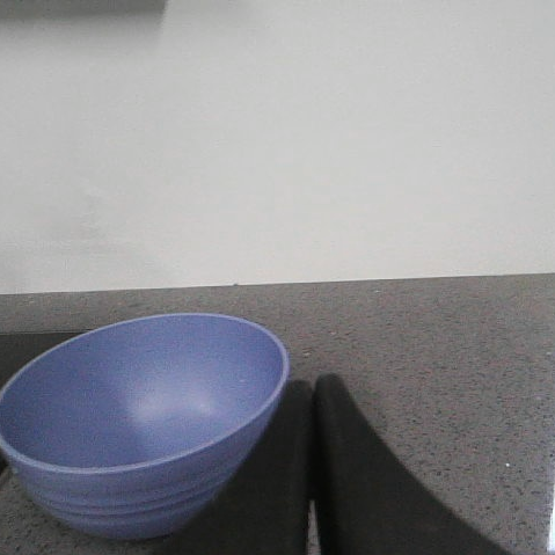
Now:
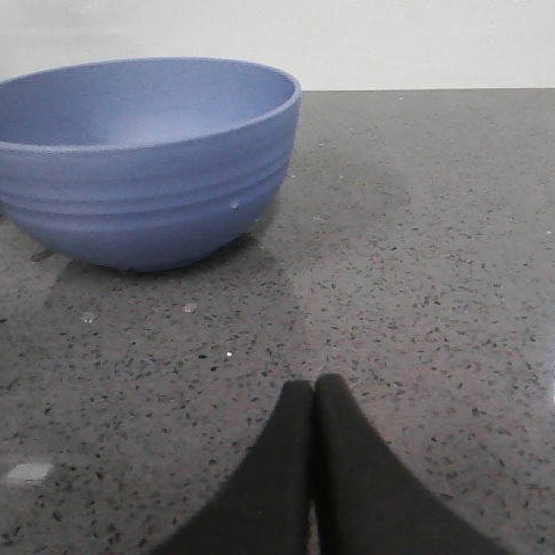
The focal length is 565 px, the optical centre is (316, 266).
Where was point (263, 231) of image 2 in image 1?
hidden
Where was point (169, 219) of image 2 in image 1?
[178, 510]
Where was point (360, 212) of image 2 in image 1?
hidden
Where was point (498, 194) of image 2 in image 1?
[465, 415]
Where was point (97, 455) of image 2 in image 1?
out of view
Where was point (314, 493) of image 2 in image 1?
on the gripper
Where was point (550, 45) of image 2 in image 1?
[504, 240]
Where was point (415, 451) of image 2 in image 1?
out of view
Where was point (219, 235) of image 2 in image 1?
hidden
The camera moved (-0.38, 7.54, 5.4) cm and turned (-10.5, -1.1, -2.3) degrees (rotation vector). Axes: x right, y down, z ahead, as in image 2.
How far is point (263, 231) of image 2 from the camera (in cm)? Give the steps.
Same point in image 1: hidden, so can't triangulate
Estimated depth ≈ 29.8 cm
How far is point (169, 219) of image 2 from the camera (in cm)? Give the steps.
Same point in image 1: (178, 510)
Lens distortion: small
Without the rotation = (178, 510) rotated by (10.5, 1.1, 2.3) degrees = (190, 389)
Parallax in y = 389 - 219 = 170 px
Pixels from centre = 389 - 266 = 123 px
Depth = (focal length * move down - pixels from centre * move ahead) / parallax = (565 * 7.54 - 123 * 5.4) / 170 = (4260.1 - 664.2) / 170 = 3595.9 / 170 = 21.2 cm
